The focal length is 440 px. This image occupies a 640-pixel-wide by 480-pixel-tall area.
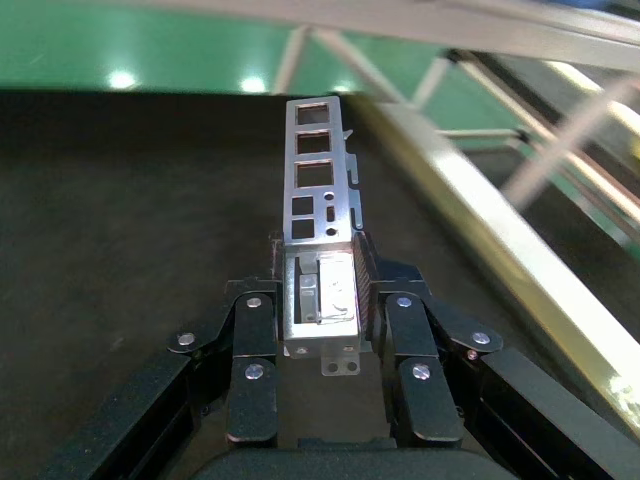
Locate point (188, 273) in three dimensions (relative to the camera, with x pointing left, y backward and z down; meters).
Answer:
(0.089, -0.289, 0.023)

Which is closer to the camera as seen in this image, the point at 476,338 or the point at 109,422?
the point at 109,422

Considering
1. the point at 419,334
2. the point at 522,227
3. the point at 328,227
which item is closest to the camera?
the point at 419,334

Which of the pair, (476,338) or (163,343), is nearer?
(476,338)

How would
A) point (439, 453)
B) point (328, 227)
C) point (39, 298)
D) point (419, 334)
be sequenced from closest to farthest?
point (439, 453) < point (419, 334) < point (328, 227) < point (39, 298)

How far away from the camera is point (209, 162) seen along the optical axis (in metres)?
0.368

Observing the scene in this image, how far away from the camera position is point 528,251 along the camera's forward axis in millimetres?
542

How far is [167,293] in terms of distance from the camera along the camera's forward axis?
273mm

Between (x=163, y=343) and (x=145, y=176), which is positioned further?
(x=145, y=176)

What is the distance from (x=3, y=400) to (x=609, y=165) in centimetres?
103.8

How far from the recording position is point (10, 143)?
0.969 feet

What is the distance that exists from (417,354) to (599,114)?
0.649 meters

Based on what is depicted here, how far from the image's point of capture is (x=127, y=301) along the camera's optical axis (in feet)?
0.847

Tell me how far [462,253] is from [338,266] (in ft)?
0.961

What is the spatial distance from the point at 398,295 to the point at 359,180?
324mm

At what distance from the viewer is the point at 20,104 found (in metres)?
0.321

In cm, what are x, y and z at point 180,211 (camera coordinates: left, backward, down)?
(10.5, -32.0, -2.1)

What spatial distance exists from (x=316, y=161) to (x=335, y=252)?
0.050 meters

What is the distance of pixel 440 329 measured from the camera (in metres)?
0.116

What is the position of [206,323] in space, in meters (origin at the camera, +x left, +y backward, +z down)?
(0.030, -0.114, 0.022)

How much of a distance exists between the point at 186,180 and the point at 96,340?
0.494ft

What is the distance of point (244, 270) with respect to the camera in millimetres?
310

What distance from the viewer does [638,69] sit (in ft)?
1.806
